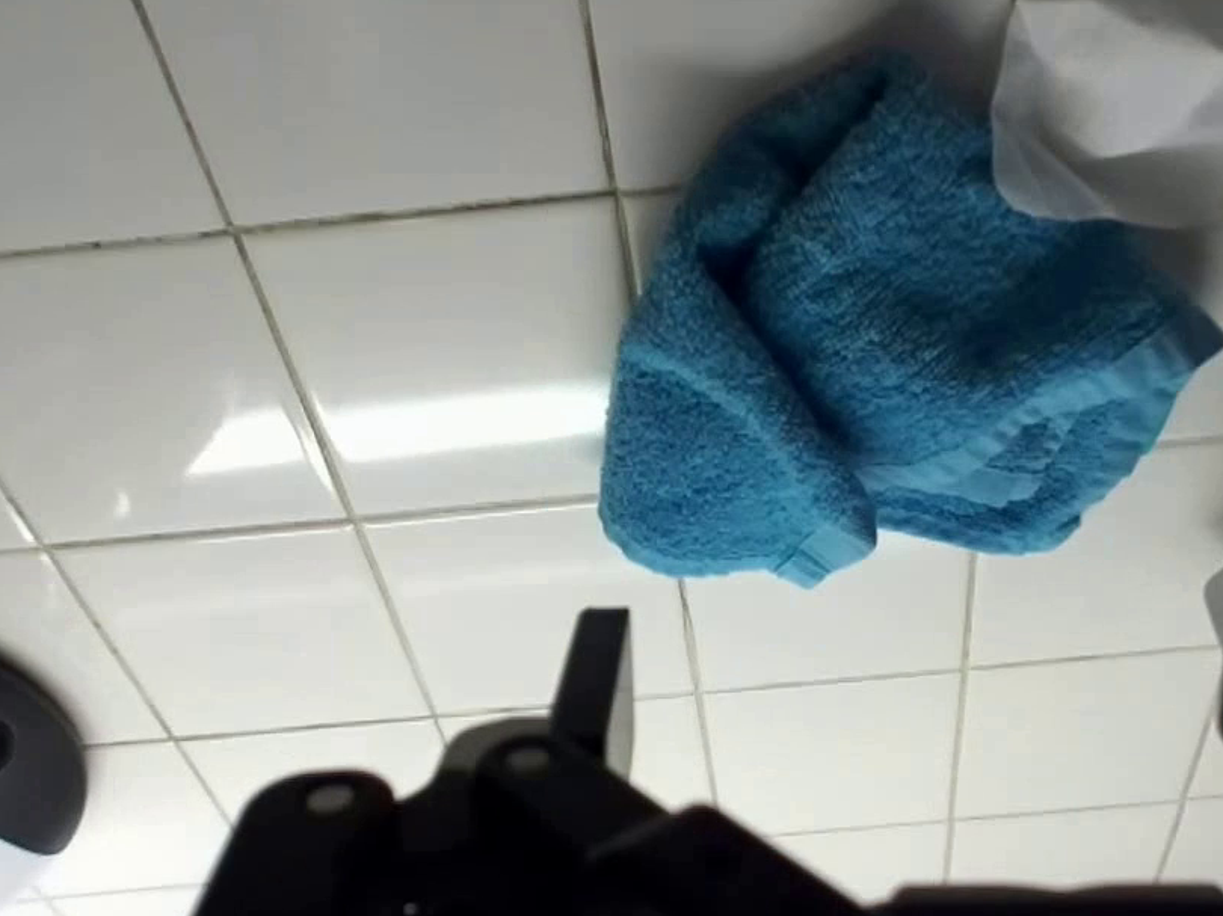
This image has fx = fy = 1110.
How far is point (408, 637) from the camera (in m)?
0.438
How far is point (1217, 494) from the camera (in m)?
0.403
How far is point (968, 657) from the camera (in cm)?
45.8
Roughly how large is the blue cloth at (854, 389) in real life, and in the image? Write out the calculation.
Real span ≈ 14.9 cm
Opposite edges: (699, 577), (1011, 202)
Apparent span = √((1011 − 699)² + (577 − 202)²) = 488 px
